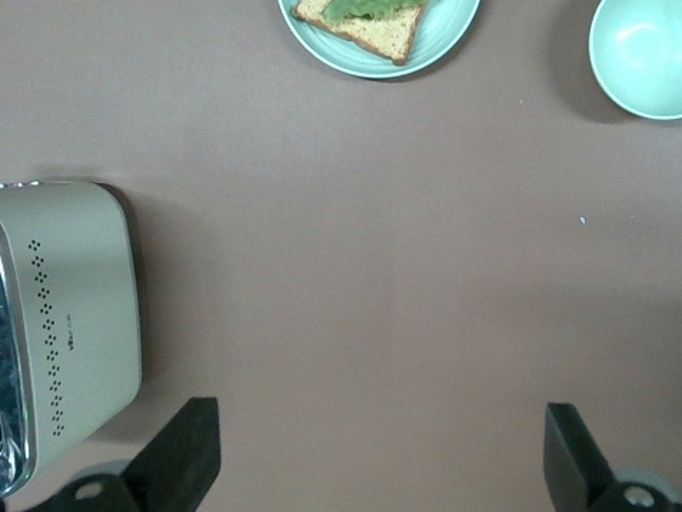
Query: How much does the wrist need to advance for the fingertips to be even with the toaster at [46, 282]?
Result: 0.283m.
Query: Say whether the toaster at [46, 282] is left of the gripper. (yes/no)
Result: Yes.
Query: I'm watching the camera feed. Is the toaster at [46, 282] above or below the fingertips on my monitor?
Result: Above.
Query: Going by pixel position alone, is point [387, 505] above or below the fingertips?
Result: Below.
